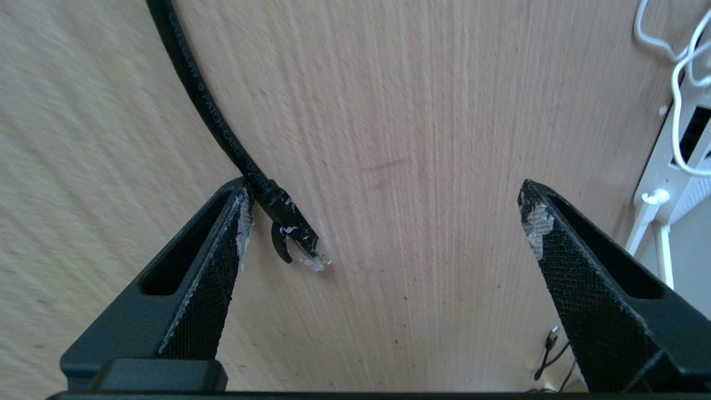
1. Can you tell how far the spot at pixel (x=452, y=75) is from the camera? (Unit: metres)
0.138 metres
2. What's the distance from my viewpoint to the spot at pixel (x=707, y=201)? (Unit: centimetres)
31.2 centimetres
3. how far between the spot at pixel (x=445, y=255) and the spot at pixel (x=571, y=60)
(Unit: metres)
0.110 metres
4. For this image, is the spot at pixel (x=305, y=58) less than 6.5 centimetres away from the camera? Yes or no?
no
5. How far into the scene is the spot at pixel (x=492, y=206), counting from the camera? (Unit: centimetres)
18.9 centimetres
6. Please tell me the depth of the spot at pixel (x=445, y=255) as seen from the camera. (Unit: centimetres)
18.9 centimetres
